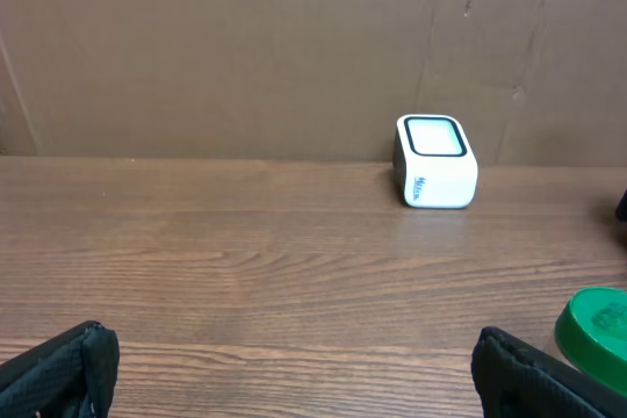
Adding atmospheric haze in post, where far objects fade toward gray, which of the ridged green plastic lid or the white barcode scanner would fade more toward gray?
The white barcode scanner

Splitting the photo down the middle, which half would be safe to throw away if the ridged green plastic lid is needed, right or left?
Left

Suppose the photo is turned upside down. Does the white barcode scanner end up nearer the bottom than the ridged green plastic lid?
Yes

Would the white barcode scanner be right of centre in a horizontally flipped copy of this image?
No

